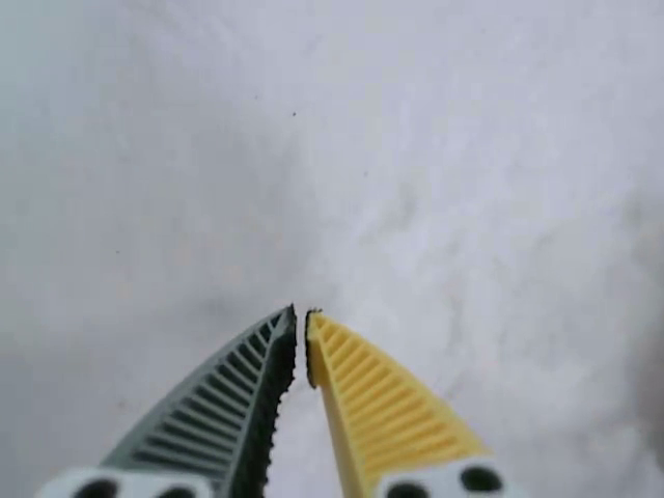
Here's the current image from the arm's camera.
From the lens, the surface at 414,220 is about 15.3 cm away.
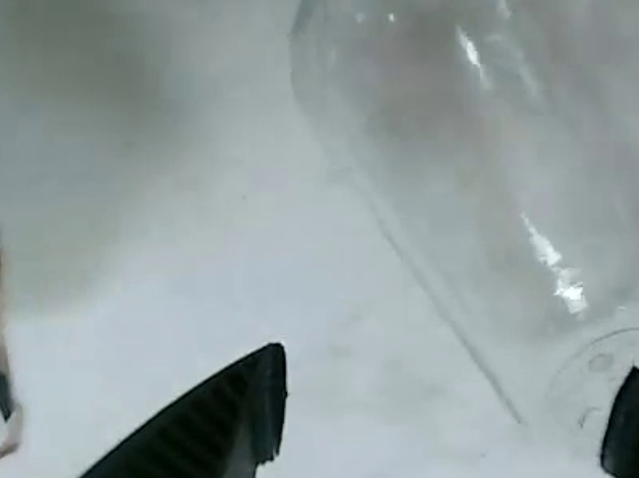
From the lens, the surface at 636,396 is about 11.7 cm away.
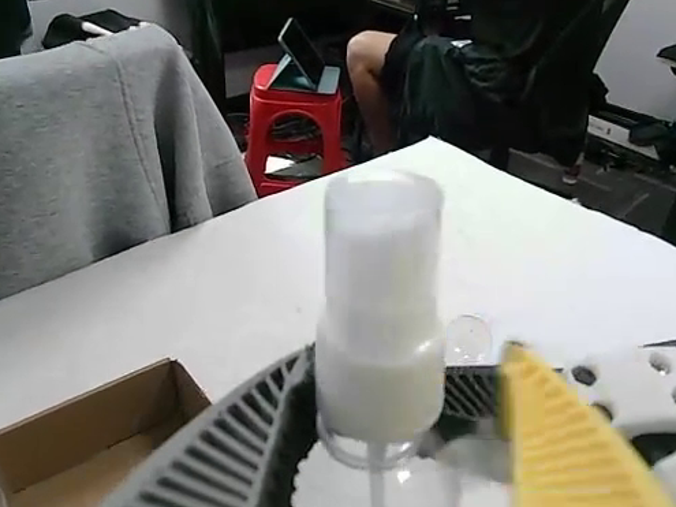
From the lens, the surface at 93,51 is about 50.8 cm away.
